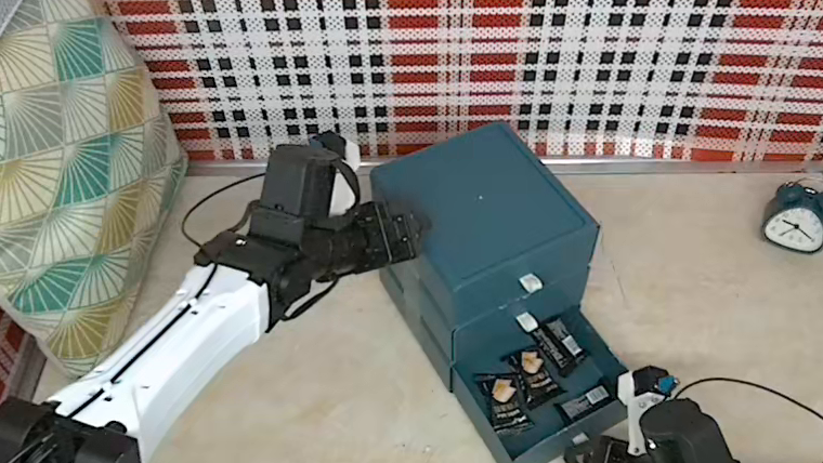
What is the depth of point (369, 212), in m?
0.783
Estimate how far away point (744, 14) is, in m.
1.090
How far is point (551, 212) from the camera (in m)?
0.897
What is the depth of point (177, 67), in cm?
115.5
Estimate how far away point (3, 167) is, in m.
0.815
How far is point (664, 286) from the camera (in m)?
1.092
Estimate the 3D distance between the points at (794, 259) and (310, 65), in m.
0.750
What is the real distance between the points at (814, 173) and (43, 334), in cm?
114.3
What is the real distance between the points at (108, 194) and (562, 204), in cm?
53.3
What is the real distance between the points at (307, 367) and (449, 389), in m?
0.192
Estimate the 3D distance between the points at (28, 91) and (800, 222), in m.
0.986
